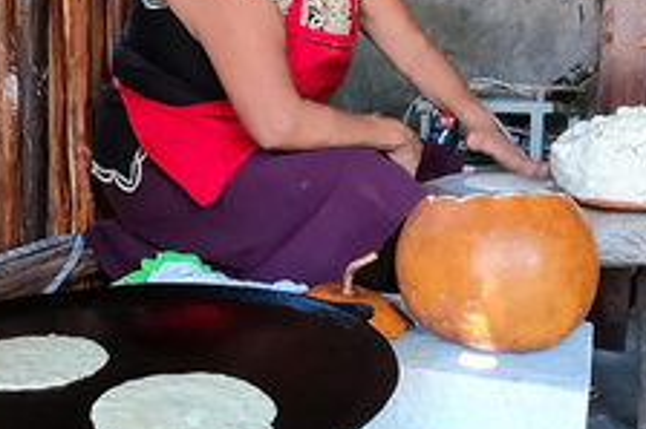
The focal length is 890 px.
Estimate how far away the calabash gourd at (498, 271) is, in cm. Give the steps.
Opposite edges: (395, 268), (601, 268)
Actual size ~ 35.5 cm
Size in pixels = 601 - 395 = 206 px
Distance from the camera = focal length * actual size / size in pixels = 890 * 35.5 / 206 = 153.4 cm
